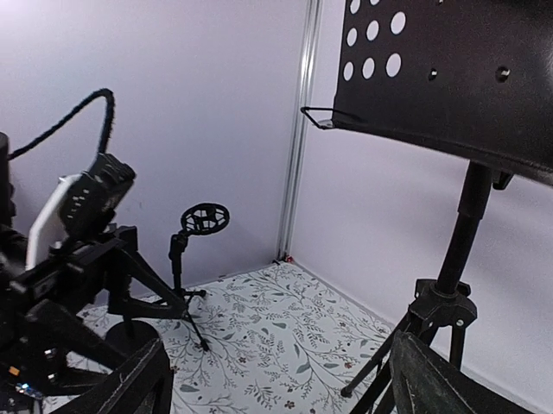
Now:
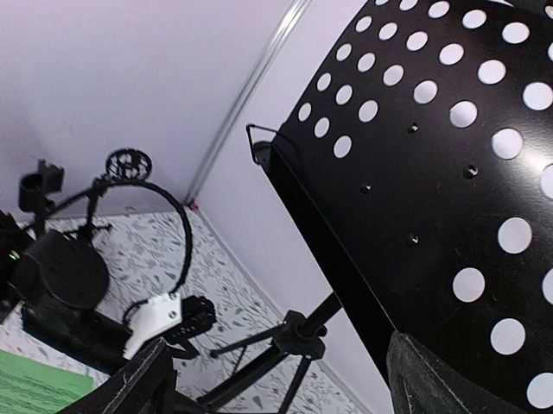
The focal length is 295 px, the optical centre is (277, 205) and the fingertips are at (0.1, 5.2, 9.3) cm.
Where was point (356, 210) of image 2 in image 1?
[435, 99]
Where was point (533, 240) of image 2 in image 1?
out of view
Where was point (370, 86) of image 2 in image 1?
[388, 6]
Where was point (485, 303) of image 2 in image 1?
out of view
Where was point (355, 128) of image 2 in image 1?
[395, 42]
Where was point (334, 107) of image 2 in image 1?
[370, 44]
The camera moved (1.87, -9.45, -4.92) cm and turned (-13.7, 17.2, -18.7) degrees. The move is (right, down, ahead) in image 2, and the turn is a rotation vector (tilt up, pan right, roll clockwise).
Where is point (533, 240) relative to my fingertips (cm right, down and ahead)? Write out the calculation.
Match in image 1: out of view, so can't triangulate
Depth by eye ~ 12.6 cm
Right of the camera ~ 15.0 cm
Down from the camera ~ 2.0 cm
Offset = (right, down, depth) - fingertips = (15.0, 2.0, 12.6) - (0.1, 5.2, 9.3) = (14.9, -3.2, 3.3) cm
If I closed now, would that point be between the fingertips? no
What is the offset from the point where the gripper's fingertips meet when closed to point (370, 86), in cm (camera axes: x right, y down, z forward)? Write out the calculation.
Match in image 1: (388, 6)
Lens distortion: too large to triangulate
Depth by eye ~ 25.9 cm
Right of the camera ~ 8.9 cm
Down from the camera ~ -11.5 cm
Offset = (right, down, depth) - fingertips = (8.9, -11.5, 25.9) - (0.1, 5.2, 9.3) = (8.8, -16.7, 16.6) cm
If I closed now, would that point be between the fingertips? no
